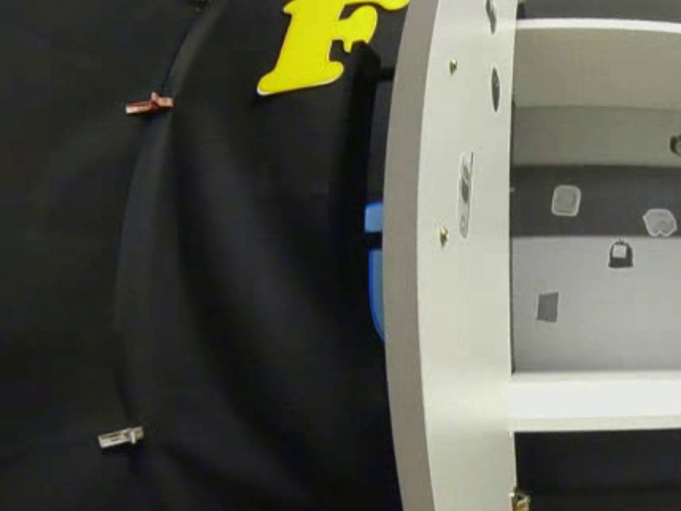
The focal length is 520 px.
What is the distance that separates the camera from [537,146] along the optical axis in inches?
27.35

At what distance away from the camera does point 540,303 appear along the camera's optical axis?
649 mm

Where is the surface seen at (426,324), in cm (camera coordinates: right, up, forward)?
(3.3, -3.0, 19.1)

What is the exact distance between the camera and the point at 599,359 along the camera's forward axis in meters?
0.599

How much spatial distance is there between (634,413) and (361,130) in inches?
27.45

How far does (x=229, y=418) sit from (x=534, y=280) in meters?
0.603

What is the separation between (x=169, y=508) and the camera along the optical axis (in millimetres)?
844

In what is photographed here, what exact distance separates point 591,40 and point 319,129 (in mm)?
527

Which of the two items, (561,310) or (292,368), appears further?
(292,368)

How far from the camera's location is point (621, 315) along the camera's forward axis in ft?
1.956

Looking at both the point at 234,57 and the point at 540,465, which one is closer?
the point at 540,465

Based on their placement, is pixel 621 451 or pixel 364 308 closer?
pixel 621 451

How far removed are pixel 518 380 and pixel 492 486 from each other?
0.316 metres

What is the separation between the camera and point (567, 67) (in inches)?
22.05

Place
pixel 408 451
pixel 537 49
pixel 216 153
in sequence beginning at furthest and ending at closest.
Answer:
pixel 216 153 > pixel 537 49 > pixel 408 451

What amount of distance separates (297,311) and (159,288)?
298 millimetres

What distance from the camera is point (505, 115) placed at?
1.319 feet

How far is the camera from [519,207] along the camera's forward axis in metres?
0.688

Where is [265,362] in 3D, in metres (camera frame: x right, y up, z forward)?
(-0.137, -0.197, 0.870)

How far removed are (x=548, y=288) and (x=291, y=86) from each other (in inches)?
26.29

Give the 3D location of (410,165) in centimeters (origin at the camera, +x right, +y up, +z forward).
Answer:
(2.4, 3.8, 19.2)

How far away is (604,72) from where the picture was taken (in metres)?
0.551

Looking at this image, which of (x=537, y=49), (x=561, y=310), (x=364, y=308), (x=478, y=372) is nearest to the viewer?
(x=478, y=372)
